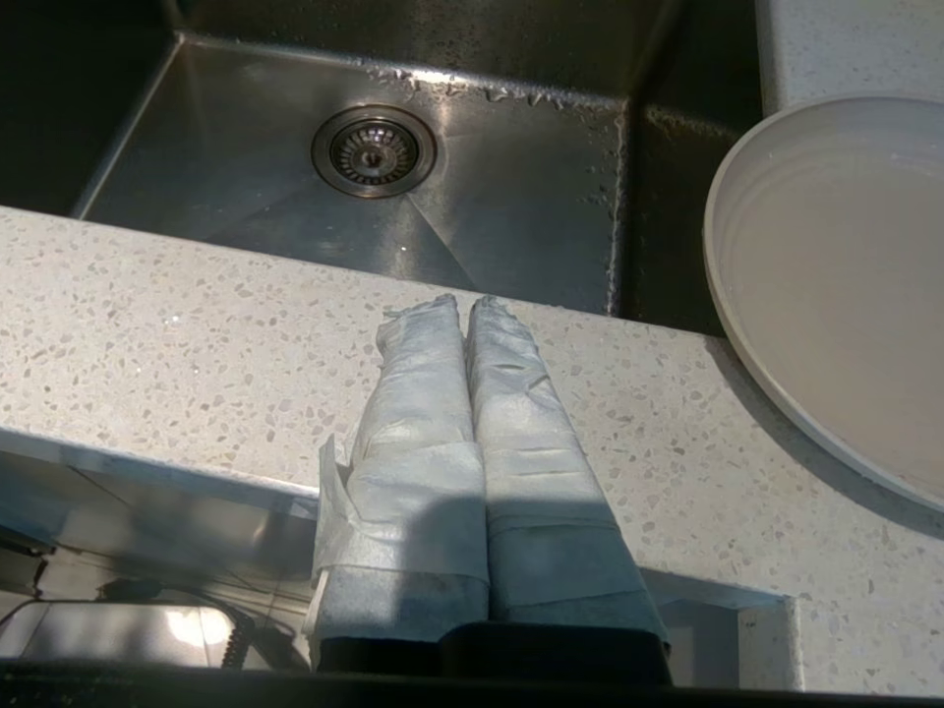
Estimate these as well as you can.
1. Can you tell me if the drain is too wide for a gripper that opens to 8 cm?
Yes
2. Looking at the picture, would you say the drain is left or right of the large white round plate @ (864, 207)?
Left
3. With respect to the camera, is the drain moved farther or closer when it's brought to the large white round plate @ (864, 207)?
Closer
